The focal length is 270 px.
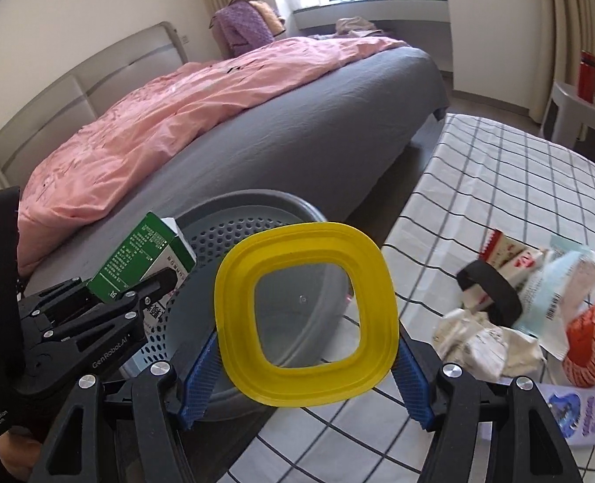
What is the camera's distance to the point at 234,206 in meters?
0.34

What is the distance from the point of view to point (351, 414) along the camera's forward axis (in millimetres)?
156

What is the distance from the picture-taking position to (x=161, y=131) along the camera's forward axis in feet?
1.41

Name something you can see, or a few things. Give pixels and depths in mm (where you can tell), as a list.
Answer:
- checked cloth [482,173]: 279 mm
- bin [263,204]: 326 mm
- black band [495,292]
- yellow-rimmed square lid [236,296]: 105 mm
- purple packet [587,410]

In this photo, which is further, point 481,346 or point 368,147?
point 368,147

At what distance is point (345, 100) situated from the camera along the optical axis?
20.51 inches

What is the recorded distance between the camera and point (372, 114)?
57.9 centimetres

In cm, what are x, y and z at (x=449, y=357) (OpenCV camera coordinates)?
(9.2, 7.1, 13.5)

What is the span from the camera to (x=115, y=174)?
394 mm

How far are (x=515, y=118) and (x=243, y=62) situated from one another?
1.61 metres

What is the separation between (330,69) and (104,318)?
70.5 cm

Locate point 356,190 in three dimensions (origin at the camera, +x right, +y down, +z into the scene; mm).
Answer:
(138, -122, 623)

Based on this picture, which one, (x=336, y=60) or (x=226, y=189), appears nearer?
(x=226, y=189)

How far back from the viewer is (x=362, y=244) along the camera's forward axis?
10.0 centimetres

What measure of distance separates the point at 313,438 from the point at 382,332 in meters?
0.12

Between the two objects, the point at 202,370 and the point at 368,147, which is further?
the point at 368,147

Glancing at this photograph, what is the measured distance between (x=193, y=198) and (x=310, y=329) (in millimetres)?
271

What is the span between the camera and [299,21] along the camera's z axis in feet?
6.22
